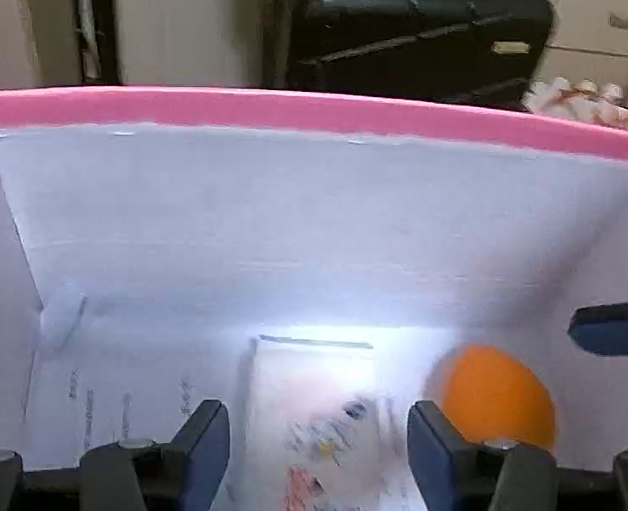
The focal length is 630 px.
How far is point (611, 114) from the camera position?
1.062m

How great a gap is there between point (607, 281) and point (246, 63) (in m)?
0.826

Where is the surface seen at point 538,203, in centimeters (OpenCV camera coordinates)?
(7.0, -1.6, 18.9)

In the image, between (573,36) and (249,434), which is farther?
(573,36)

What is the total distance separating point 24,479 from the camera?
0.095 m

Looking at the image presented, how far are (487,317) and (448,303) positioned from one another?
2.2cm

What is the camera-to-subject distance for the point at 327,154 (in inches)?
6.59

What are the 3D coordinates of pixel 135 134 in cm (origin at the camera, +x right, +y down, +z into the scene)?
(-4.5, -3.1, 15.5)

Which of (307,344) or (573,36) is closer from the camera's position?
(307,344)

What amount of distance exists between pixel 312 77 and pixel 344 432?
1.925ft

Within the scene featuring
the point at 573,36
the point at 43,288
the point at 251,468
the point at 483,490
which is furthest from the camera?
the point at 573,36

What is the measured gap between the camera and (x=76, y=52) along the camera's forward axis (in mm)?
1108

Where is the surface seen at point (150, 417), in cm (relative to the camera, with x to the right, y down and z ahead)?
(-5.6, 5.5, 20.7)

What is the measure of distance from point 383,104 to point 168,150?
5.7 centimetres

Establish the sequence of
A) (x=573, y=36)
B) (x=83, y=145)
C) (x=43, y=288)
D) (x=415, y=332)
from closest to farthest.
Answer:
(x=83, y=145) < (x=43, y=288) < (x=415, y=332) < (x=573, y=36)

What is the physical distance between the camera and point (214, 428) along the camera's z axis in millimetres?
138

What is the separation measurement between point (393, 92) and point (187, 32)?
1.109ft

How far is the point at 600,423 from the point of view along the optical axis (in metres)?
0.203

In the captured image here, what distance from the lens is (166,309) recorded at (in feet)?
0.717

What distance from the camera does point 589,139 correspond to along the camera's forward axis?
171 millimetres

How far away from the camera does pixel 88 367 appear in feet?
0.696

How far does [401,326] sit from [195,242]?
0.091m

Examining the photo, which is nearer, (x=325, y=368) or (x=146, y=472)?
(x=146, y=472)
